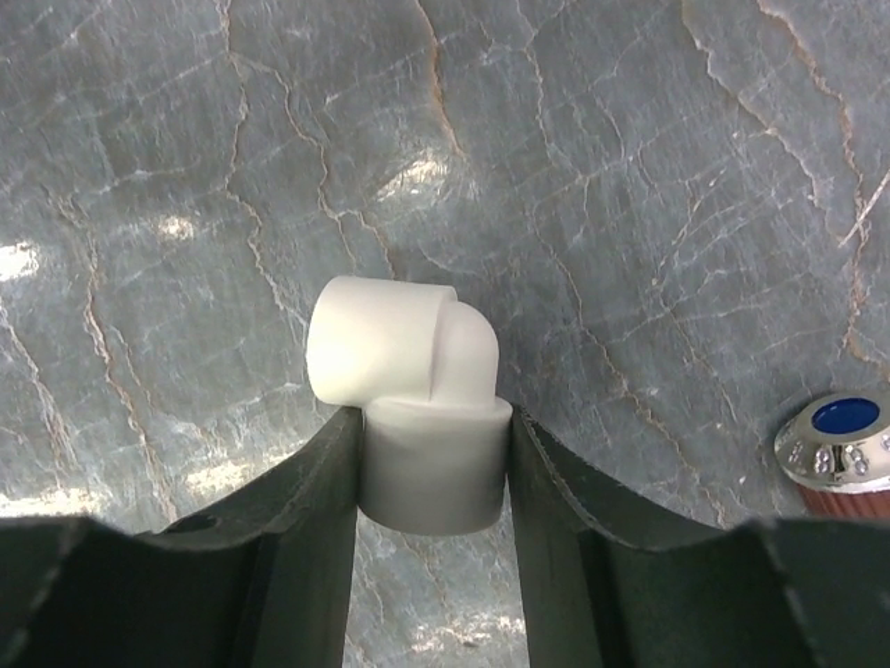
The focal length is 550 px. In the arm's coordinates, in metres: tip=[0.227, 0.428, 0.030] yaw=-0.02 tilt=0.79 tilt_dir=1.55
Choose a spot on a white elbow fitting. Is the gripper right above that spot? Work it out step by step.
White elbow fitting: at (399, 351)
Spot straight below the gripper: (435, 411)
Error right in the image ≈ -0.007 m
Error up in the image ≈ 0.019 m
Image right, in the arm's axes = (cos(yaw), sin(yaw)) = (cos(-0.02), sin(-0.02)) = (1.000, -0.020)
Image up, in the arm's axes = (-sin(yaw), cos(yaw)) = (0.020, 1.000)
Move = error right × image right + error up × image up = -0.007 × (1.000, -0.020) + 0.019 × (0.020, 1.000) = (-0.007, 0.019) m
Goal = tip + move = (0.227, 0.428) + (-0.007, 0.019) = (0.220, 0.447) m
Distance to move = √((-0.007)² + 0.019²) = 0.02025 m
Lined up (within 0.02 m)? 0.02025 ≥ 0.02, so no
